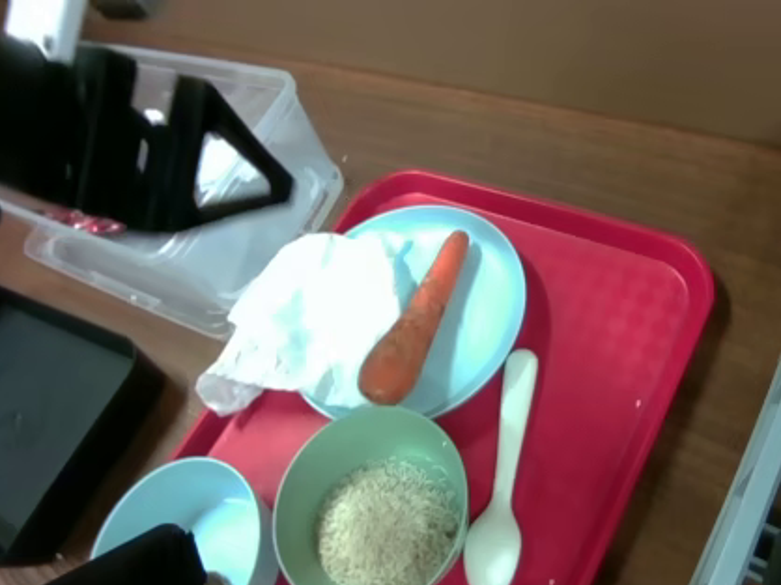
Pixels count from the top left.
Is the right half of the image free of the part of the red tray @ <621, 286>? Return JSON. Answer: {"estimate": "no"}
When the red tray @ <621, 286> is dragged toward the photo's centre, which side of it leads, right or left? Return JSON. Answer: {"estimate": "left"}
